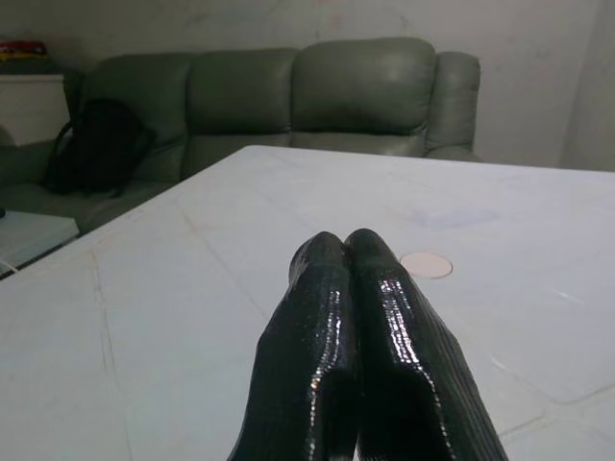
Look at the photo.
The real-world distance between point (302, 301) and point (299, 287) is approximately 0.004 metres.
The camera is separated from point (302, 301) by 0.067 metres.
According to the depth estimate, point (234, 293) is 0.337 metres from the camera.
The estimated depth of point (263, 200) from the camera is 0.542 metres.
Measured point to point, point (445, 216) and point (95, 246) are 0.402 metres apart.
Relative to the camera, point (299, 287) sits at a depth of 0.071 metres.
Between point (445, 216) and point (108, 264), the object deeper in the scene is point (445, 216).
